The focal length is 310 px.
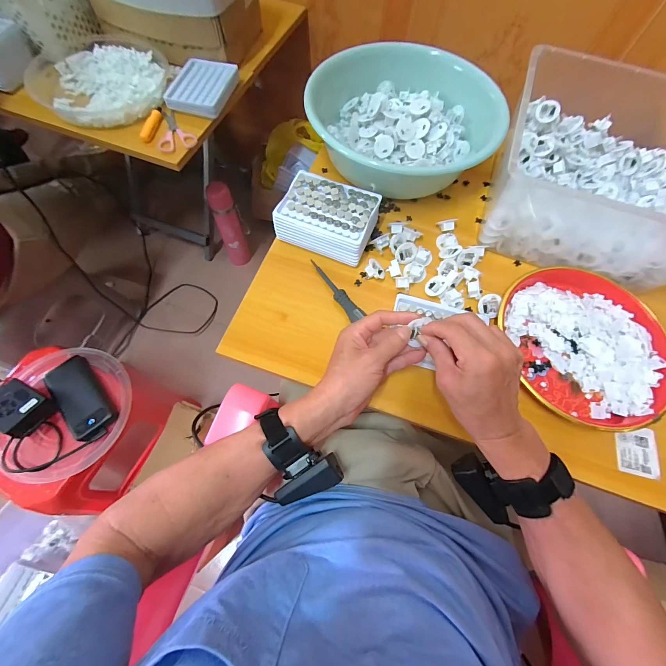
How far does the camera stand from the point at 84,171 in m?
0.807

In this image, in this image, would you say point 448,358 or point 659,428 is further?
point 659,428

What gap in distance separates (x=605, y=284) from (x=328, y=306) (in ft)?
1.267

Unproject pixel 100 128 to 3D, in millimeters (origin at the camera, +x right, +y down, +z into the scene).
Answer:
(-376, -331, 503)

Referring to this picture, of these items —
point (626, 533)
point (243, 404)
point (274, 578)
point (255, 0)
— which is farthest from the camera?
point (626, 533)

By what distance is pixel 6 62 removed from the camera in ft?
1.594

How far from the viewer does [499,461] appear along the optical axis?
0.300 meters

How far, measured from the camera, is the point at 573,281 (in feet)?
1.459

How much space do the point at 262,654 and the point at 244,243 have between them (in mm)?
888

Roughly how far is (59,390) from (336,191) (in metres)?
0.571

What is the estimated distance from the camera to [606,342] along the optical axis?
40.1 centimetres

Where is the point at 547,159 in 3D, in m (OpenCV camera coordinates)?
(0.321, -0.260, 0.465)

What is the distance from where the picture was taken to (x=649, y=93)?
0.514 meters

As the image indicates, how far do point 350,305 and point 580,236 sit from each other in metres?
0.347

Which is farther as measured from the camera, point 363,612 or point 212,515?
point 212,515

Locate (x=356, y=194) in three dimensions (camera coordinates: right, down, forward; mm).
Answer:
(33, -193, 435)

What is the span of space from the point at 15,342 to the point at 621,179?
1106 millimetres

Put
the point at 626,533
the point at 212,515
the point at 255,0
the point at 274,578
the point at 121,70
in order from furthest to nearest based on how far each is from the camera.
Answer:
1. the point at 626,533
2. the point at 255,0
3. the point at 121,70
4. the point at 212,515
5. the point at 274,578

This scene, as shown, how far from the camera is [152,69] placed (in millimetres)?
535

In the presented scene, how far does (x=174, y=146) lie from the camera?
512 millimetres

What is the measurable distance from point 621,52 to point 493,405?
0.749 metres

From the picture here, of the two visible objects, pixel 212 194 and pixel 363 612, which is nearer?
pixel 363 612

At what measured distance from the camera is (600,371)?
39.1cm
